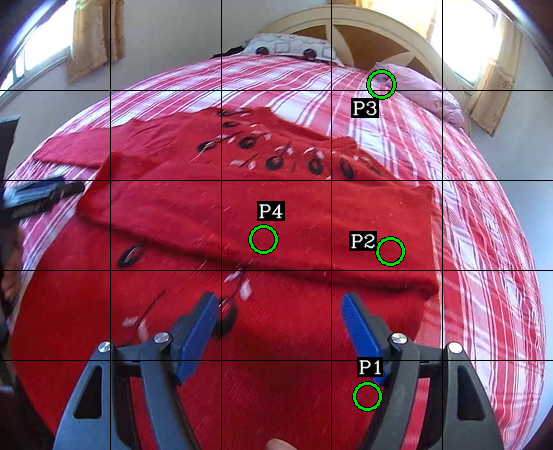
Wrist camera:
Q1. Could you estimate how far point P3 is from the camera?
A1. approx. 79.4cm

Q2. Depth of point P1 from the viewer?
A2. approx. 10.0cm

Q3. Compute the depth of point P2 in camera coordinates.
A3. approx. 15.8cm

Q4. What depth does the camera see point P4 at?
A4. approx. 16.3cm

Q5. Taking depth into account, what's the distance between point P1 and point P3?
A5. approx. 123.6cm

